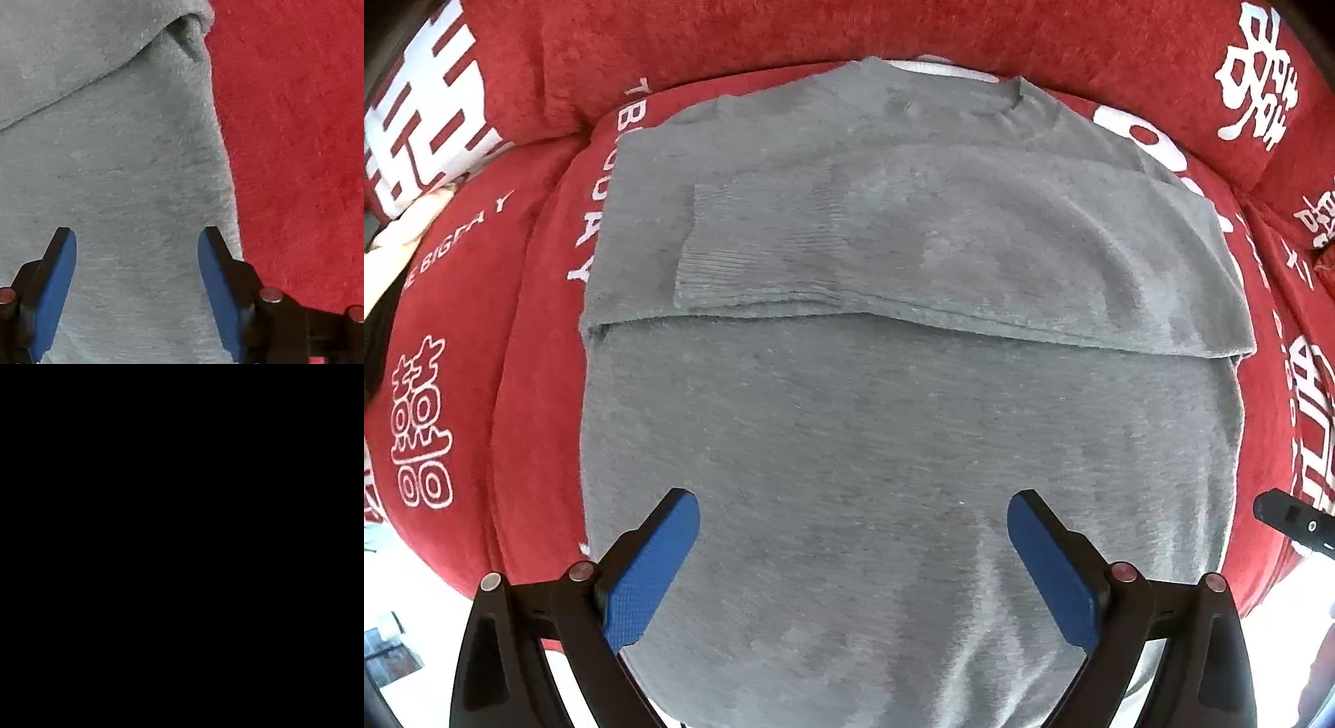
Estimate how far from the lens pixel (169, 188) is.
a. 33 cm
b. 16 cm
b. 16 cm
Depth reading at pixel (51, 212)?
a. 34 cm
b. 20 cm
b. 20 cm
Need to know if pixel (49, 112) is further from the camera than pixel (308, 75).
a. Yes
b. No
a. Yes
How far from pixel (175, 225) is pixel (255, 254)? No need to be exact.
4 cm.
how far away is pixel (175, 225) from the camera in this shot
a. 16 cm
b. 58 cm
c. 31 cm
a. 16 cm
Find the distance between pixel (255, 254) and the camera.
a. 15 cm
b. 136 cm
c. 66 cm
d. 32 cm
a. 15 cm
